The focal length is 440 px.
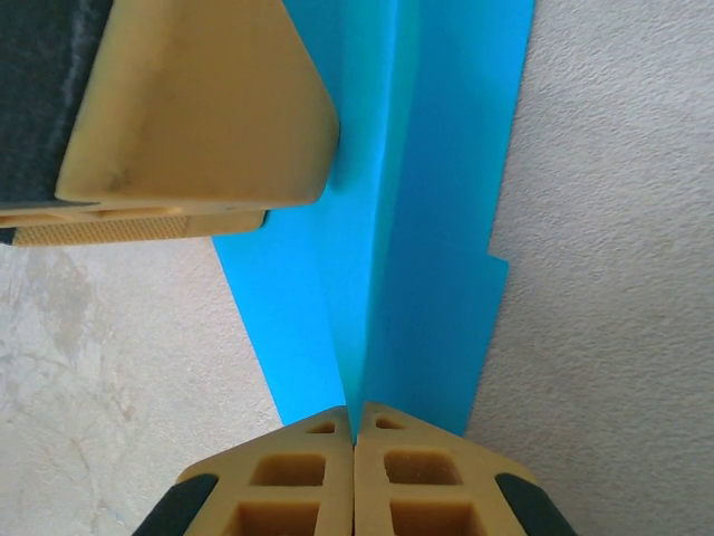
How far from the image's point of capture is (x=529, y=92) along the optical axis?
3.33 inches

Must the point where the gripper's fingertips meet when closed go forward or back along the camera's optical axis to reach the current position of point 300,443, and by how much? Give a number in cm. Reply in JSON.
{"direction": "back", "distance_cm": 2.1}

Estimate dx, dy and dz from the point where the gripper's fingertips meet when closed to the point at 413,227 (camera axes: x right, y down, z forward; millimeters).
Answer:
(12, -42, 2)

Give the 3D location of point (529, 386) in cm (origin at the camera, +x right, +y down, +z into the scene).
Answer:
(3.4, 2.3, 8.4)

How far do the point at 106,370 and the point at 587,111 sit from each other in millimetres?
185

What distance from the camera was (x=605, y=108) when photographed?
0.077 metres

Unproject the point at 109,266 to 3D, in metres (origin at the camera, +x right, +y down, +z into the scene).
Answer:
(-0.098, 0.000, 0.175)

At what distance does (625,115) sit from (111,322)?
181 millimetres

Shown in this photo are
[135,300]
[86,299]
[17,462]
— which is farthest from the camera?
[17,462]

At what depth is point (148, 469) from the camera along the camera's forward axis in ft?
0.515

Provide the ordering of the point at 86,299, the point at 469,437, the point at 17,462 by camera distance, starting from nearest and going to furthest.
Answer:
the point at 469,437, the point at 86,299, the point at 17,462

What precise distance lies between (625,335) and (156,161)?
77 millimetres

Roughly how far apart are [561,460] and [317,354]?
60mm

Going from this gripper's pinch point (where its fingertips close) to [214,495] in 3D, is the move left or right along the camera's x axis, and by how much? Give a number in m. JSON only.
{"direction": "left", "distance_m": 0.020}

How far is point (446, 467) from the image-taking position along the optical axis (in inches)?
2.77

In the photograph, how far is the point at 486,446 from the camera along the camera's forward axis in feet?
0.289

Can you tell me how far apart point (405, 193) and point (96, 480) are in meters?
0.177

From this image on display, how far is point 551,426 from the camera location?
8.1 centimetres

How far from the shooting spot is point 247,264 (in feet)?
0.418

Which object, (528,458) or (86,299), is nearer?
(528,458)

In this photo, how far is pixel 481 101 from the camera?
3.47 inches

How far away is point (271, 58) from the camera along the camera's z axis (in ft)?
0.180

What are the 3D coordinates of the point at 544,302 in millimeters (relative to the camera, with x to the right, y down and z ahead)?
(36, 7, 83)

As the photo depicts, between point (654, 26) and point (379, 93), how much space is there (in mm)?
47

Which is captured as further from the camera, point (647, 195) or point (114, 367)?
point (114, 367)

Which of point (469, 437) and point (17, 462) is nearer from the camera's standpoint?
point (469, 437)

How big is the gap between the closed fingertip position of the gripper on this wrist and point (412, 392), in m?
0.013
